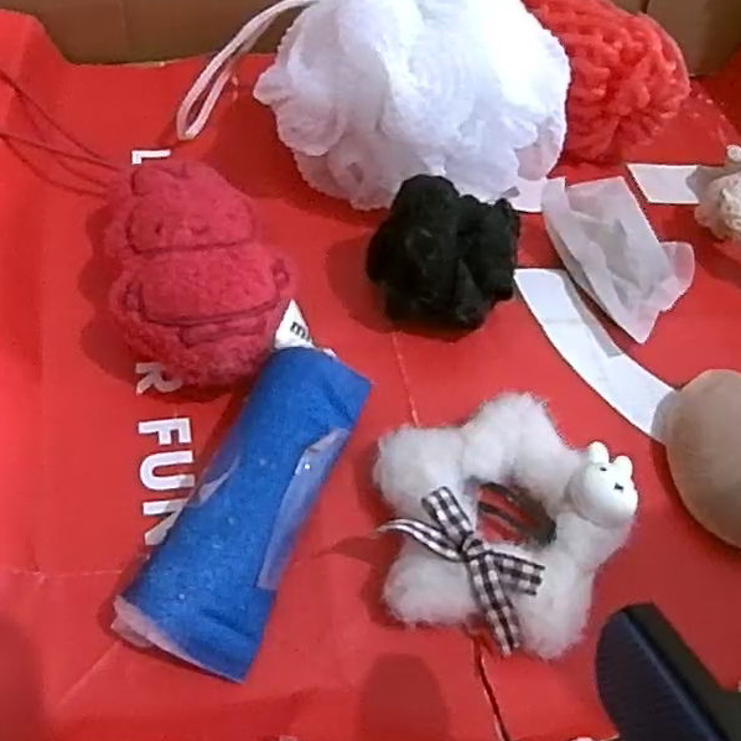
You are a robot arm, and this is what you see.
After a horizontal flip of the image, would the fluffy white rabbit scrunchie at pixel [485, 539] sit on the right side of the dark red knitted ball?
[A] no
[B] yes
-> [A]
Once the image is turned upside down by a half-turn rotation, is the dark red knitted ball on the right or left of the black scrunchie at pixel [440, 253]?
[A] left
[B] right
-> [B]
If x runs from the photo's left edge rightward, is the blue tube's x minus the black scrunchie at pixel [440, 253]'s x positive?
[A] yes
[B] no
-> [B]
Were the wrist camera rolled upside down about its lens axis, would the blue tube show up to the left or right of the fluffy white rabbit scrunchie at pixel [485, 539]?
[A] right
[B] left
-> [A]
